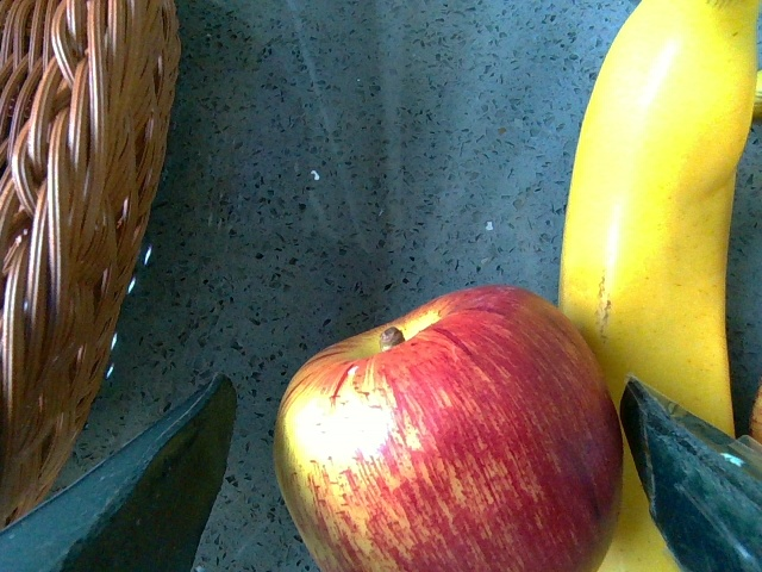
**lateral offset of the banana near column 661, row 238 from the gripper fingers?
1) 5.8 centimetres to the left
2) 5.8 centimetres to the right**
2

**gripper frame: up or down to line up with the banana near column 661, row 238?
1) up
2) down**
1

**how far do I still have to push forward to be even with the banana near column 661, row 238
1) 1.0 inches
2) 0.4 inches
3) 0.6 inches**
1

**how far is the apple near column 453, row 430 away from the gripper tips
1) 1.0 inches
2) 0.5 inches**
1

